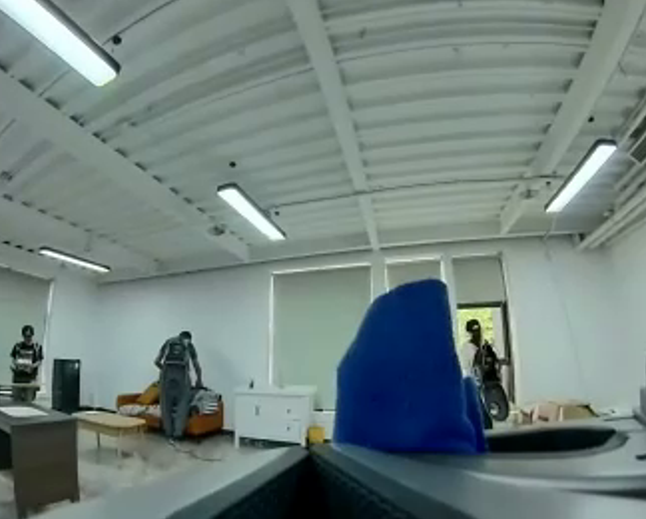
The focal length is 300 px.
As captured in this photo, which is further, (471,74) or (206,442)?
(206,442)

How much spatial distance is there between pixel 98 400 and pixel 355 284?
4.858 meters

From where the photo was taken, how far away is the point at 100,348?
14.532 ft

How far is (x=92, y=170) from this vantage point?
2473 mm

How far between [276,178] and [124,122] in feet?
4.709

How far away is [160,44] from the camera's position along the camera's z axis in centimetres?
150.2

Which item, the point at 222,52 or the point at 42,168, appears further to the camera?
the point at 42,168

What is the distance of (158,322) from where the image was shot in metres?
4.495

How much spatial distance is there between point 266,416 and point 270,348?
3.311ft

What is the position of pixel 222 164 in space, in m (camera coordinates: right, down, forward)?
(-0.905, -0.880, 2.654)

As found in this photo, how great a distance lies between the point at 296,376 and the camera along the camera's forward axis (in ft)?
13.421

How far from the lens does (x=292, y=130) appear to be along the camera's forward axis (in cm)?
234.3

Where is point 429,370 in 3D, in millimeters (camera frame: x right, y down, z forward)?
(40, 40, 105)

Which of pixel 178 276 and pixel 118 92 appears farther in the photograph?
pixel 178 276

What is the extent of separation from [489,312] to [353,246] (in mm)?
2104

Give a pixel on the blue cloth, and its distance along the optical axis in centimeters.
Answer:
[409, 374], 10.5 centimeters

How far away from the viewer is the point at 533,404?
9.232ft

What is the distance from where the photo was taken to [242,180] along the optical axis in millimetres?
2931
